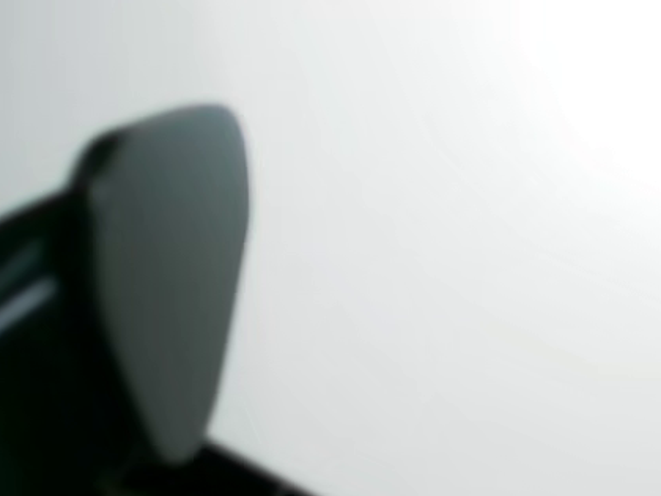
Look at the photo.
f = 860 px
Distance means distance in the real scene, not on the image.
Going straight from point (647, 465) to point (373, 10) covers 14.4cm.
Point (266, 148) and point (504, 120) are 6.5cm apart.
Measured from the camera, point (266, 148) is 24.0cm away.
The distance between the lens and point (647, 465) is 21.4cm.
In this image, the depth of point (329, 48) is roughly 24.1cm.
